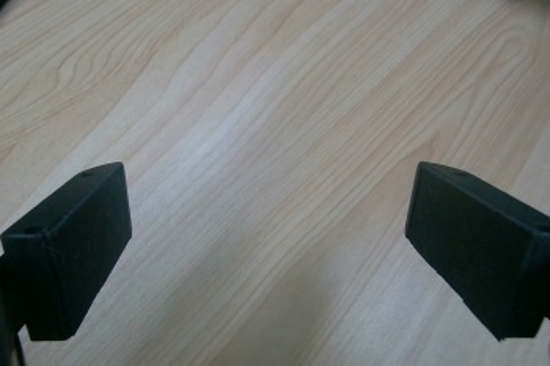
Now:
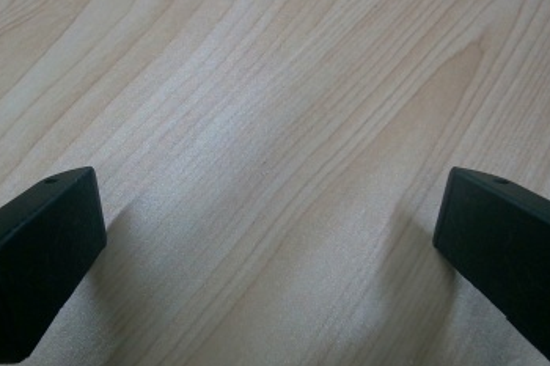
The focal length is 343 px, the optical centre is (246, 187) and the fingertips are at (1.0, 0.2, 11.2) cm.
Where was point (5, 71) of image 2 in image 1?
[62, 141]
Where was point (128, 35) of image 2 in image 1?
[160, 117]
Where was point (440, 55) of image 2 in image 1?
[400, 152]
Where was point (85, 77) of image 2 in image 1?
[125, 151]
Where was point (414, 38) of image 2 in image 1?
[381, 137]
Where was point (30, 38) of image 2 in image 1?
[83, 114]
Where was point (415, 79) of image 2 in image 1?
[379, 171]
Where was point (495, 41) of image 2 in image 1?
[443, 143]
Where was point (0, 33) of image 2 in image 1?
[60, 109]
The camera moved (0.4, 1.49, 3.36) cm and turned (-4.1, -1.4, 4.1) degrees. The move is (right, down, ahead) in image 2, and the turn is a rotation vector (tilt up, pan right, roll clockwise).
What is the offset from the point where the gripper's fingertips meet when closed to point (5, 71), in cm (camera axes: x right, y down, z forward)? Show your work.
Match in image 1: (62, 141)
Lens distortion: small
Without the rotation = (62, 141) rotated by (4.1, 1.4, -4.1) degrees = (67, 130)
Shift in x = 67 - 5 = 62 px
Pixels from centre = 67 - 246 = -179 px
Depth = (focal length * move right - pixels from centre * move ahead) / shift = (343 * 0.4 - (-179) * 3.36) / 62 = (137.2 - (-601.44)) / 62 = 738.64 / 62 = 11.9 cm
Right of the camera ≈ -8.5 cm
Down from the camera ≈ -4.1 cm
From the fingertips = (right, down, depth) - fingertips = (-8.5, -4.1, 11.9) - (1.0, 0.2, 11.2) = (-9.5, -4.3, 0.7) cm
Between the fingers? no
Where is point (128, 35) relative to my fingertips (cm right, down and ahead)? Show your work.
Match in image 1: (160, 117)
Lens distortion: small
Without the rotation = (160, 117) rotated by (4.1, 1.4, -4.1) degrees = (162, 98)
Shift in y = 98 - 35 = 63 px
Pixels from centre = 98 - 187 = -89 px
Depth = (focal length * move down - pixels from centre * move ahead) / shift = (343 * 1.49 - (-89) * 3.36) / 63 = (511.07 - (-299.04)) / 63 = 810.11 / 63 = 12.9 cm
Right of the camera = (x - centre x) * depth / focal length = (128 - 246) * 12.9 / 343 = -4.4 cm
Down from the camera = (y - centre y) * depth / focal length = (35 - 187) * 12.9 / 343 = -5.7 cm
From the fingertips = (right, down, depth) - fingertips = (-4.4, -5.7, 12.9) - (1.0, 0.2, 11.2) = (-5.4, -5.9, 1.7) cm
Between the fingers? no
